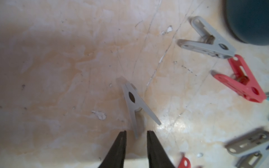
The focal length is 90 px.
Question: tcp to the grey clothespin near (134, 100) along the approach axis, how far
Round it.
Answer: 0.02 meters more.

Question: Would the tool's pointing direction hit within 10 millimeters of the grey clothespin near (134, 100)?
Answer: no

